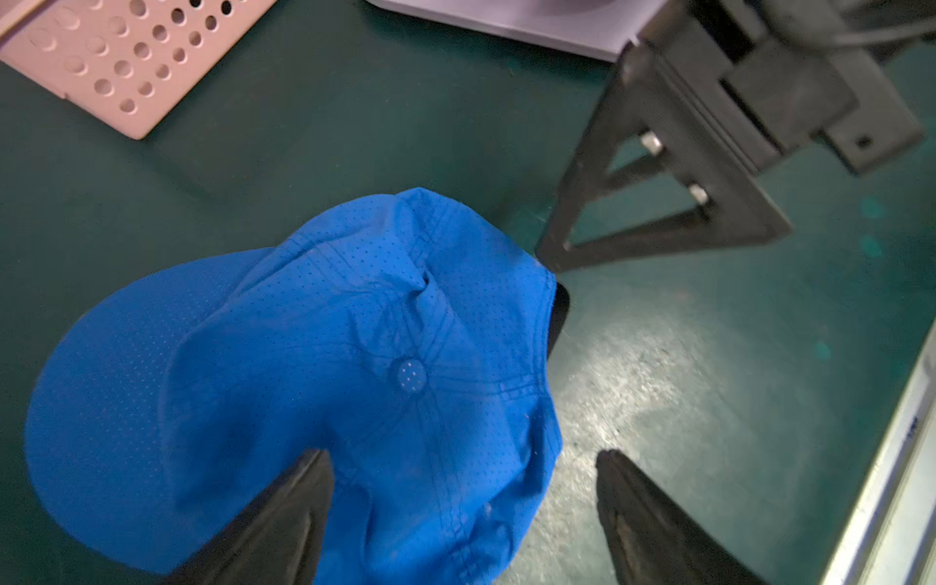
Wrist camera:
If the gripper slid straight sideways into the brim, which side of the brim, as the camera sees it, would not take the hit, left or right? left
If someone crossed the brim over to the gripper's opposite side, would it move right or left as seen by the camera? right
